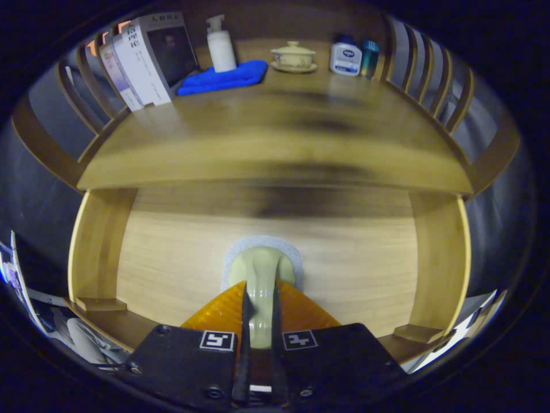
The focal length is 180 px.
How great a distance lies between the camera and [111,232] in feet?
0.682

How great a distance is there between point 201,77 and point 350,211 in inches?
13.42

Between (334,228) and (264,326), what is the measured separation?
18.2 cm

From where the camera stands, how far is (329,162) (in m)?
0.141

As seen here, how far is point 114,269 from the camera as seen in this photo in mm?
201

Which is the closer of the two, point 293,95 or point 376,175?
point 376,175

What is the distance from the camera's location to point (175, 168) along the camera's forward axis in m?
0.143

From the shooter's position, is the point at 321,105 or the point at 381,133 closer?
the point at 381,133

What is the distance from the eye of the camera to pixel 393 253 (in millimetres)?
223

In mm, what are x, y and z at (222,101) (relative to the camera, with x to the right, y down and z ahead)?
(-65, -156, 195)

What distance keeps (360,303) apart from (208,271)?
211 millimetres

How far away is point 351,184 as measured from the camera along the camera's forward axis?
13.5 centimetres

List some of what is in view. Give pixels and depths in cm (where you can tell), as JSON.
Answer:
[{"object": "blue cap", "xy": [345, 38]}, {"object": "white pump bottle", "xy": [222, 45]}, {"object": "saucer", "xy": [294, 69]}, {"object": "wooden countertop", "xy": [281, 137], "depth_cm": 15.5}, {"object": "teal cylindrical tin", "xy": [369, 56]}, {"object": "folded blue cloth", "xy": [223, 77], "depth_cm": 20.9}]

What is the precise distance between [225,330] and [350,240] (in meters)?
0.212

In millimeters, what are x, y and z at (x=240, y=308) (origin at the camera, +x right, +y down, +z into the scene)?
(-19, 68, 90)

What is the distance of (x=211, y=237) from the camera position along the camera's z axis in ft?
0.792

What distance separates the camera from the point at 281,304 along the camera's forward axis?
9.6 cm

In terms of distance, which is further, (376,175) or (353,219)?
(353,219)
